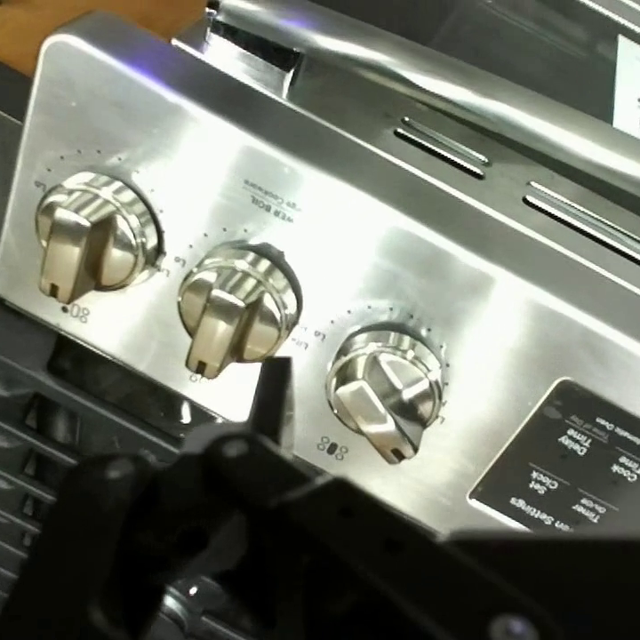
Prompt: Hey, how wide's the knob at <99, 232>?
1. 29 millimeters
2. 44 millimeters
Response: 2

